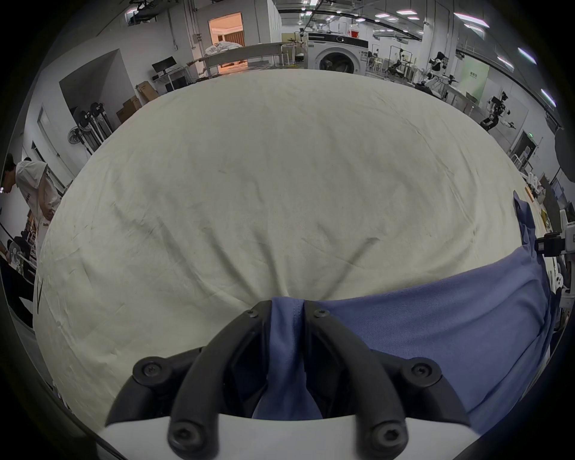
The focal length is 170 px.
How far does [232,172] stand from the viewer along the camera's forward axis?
0.523 ft

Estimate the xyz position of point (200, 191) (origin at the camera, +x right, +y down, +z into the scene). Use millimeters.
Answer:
(-87, -39, 152)

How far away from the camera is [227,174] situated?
15.9 cm

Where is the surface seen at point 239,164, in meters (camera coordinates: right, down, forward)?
(-0.050, -0.068, 0.163)

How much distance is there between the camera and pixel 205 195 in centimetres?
15.0

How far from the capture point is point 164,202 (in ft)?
0.479

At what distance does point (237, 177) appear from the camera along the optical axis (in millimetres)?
157

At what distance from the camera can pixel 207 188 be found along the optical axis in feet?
0.501

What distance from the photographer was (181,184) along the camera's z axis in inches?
6.11

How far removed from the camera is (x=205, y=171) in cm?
16.2

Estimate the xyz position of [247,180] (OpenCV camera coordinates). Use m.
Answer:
(-0.039, -0.048, 0.156)

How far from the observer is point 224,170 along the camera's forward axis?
161 mm
